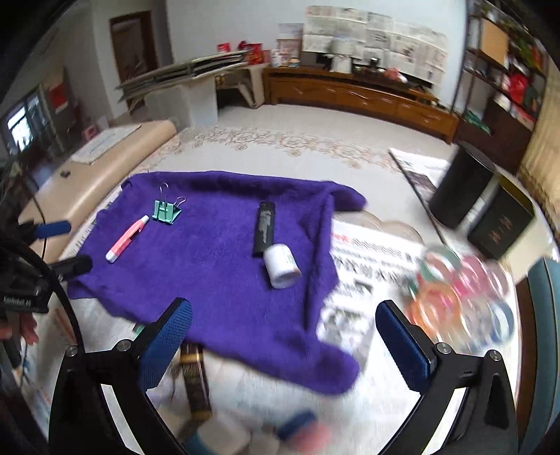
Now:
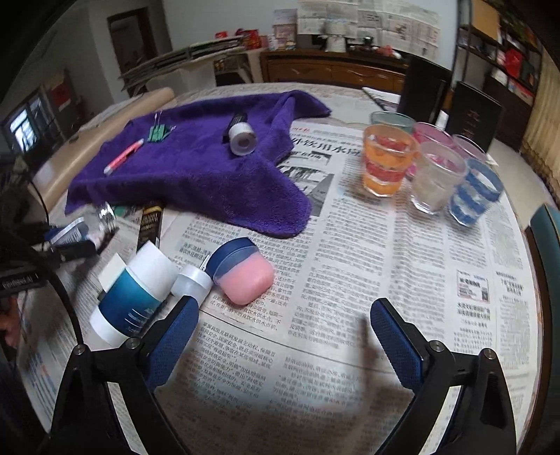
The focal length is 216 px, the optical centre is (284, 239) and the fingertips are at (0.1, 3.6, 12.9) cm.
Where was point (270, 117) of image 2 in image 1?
[304, 220]
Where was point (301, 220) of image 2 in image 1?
[351, 384]
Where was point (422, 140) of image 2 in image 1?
[464, 293]
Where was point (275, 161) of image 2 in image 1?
[321, 307]
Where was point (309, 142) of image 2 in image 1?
[350, 263]
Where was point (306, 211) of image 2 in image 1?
[356, 377]
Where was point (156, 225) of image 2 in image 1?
[204, 379]
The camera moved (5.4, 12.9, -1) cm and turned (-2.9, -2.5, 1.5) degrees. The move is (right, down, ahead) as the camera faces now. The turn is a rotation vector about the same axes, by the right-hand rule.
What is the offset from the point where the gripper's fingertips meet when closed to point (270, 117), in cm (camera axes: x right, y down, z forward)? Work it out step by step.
Same point in image 1: (304, 220)
Lens distortion: too large to triangulate
Depth by eye ≈ 26.6 cm
Right of the camera ≈ -2.0 cm
Down from the camera ≈ -16.9 cm
From the fingertips = (right, down, depth) - fingertips = (-2.0, -16.9, 26.6) - (0.1, 3.6, 12.9) = (-2.1, -20.5, 13.7) cm
Is that point where the fingertips would close? no
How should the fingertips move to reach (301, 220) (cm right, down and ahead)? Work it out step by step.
Same point in image 1: (351, 384)
Lens distortion: too large to triangulate
Depth by eye ≈ 16.0 cm
Right of the camera = (x - centre x) * depth / focal length = (301 - 284) * 16.0 / 216 = 1.3 cm
Down from the camera = (y - centre y) * depth / focal length = (220 - 239) * 16.0 / 216 = -1.4 cm
From the fingertips = (right, down, depth) - fingertips = (1.3, -1.4, 16.0) - (0.1, 3.6, 12.9) = (1.2, -5.0, 3.1) cm
Is that point where the fingertips would close? no
